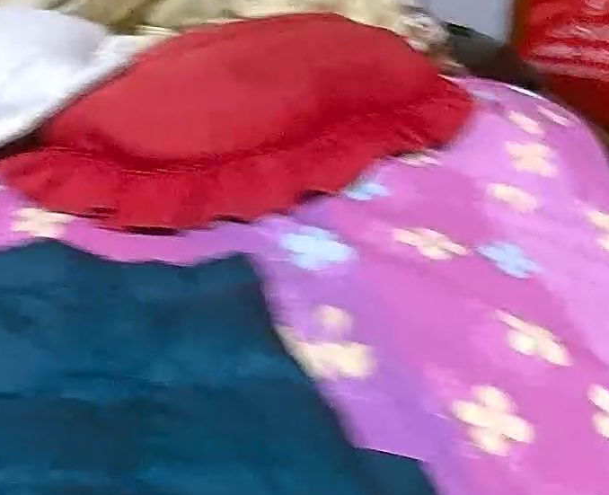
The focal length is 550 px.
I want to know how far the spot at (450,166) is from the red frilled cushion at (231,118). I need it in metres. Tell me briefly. That's roughly 0.190 m.
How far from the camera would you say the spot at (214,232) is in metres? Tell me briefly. Approximately 0.337 m.
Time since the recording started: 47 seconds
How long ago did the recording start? 47 seconds ago
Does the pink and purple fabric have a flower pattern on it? Yes, it has a flower pattern.
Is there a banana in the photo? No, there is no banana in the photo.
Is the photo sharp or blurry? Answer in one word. Blurry
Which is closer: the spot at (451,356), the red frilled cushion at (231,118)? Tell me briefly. The spot at (451,356) is closest.
